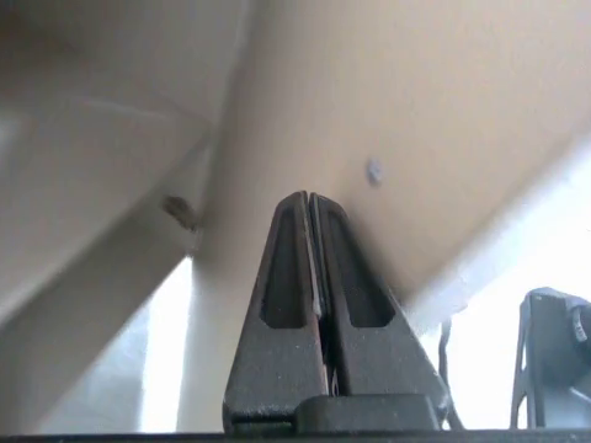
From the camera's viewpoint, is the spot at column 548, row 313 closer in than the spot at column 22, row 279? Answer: No.
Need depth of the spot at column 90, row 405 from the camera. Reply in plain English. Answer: About 61.0 centimeters from the camera.
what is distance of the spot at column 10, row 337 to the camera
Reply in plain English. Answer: Roughly 45.3 centimeters.
